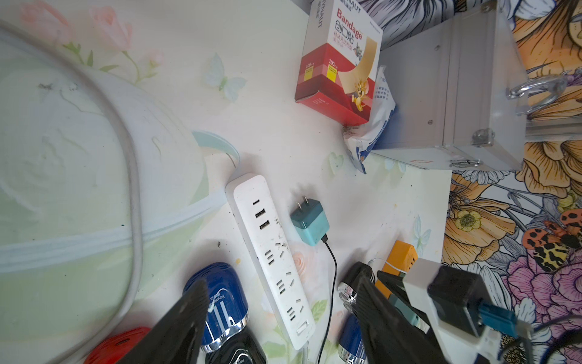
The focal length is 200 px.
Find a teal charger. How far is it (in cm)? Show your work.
Position in the image: (308, 217)
Edges: (301, 203), (320, 239)
Apparent size = sqrt((320 - 301)^2 + (239 - 203)^2) = 41 px
Actual size: about 5.3 cm
Depth = focal length * actual size / apparent size = 200 * 5.3 / 41 = 25.9 cm
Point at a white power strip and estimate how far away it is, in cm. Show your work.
Position in the image: (247, 190)
Edges: (256, 268), (291, 254)
Apparent size = sqrt((291 - 256)^2 + (268 - 254)^2) = 38 px
Actual size: about 4.4 cm
Depth = focal length * actual size / apparent size = 200 * 4.4 / 38 = 23.2 cm
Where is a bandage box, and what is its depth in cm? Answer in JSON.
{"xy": [344, 34], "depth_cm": 25.5}
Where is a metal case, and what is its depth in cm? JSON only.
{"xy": [453, 70], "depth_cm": 25.4}
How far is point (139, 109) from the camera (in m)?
0.18
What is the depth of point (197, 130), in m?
0.21
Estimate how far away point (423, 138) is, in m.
0.27
